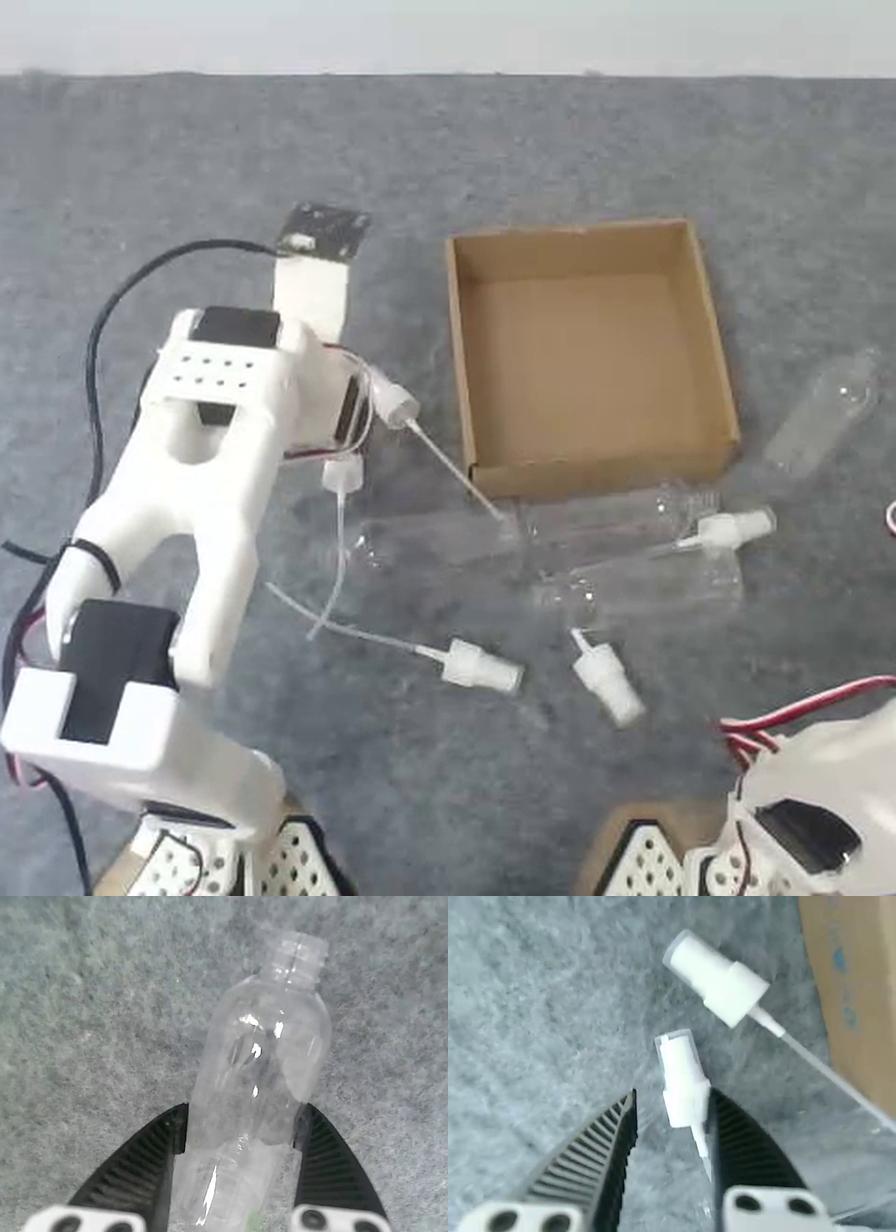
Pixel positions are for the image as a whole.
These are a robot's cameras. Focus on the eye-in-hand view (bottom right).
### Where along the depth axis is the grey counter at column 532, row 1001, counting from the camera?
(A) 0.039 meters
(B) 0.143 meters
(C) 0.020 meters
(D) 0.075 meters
B

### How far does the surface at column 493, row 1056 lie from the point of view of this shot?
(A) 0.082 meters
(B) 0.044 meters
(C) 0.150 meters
C

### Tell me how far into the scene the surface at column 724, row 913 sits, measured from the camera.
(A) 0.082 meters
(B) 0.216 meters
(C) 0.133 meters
C

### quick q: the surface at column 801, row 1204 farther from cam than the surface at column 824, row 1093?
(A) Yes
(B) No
B

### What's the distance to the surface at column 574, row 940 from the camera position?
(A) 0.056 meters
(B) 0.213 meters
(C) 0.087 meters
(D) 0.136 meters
D

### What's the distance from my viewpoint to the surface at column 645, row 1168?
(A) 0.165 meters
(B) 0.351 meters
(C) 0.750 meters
A

